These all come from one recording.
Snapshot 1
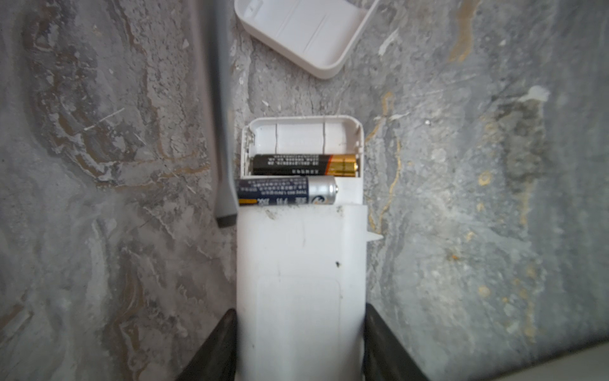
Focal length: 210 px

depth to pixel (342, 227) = 3.2 inches
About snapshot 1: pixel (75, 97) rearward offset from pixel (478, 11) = 0.9 inches
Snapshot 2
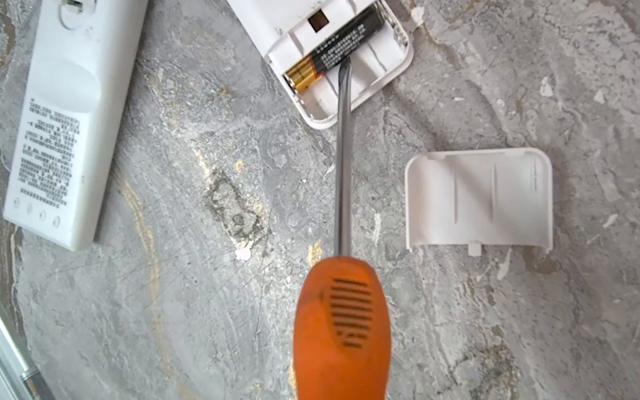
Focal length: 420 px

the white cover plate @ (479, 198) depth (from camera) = 6.6 inches
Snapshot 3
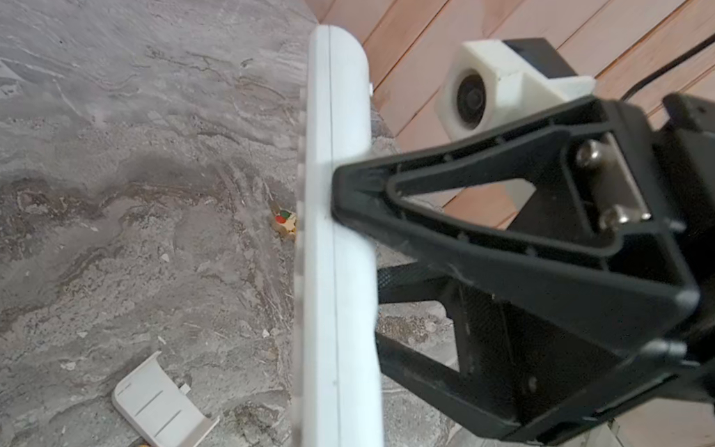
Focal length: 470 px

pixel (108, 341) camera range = 10.5 inches
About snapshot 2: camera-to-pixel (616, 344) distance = 6.4 inches
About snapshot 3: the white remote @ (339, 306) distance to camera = 3.9 inches
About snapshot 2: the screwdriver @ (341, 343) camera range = 3.4 inches
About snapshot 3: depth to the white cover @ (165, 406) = 10.3 inches
